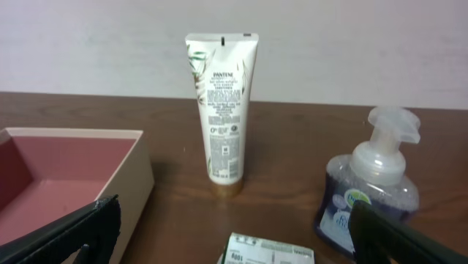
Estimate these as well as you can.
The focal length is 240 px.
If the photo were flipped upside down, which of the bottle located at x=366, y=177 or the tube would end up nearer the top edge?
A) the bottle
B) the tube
A
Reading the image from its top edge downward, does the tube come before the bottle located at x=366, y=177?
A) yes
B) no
A
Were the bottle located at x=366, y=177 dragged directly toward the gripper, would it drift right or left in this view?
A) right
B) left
B
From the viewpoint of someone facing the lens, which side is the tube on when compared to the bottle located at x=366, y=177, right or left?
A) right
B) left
A
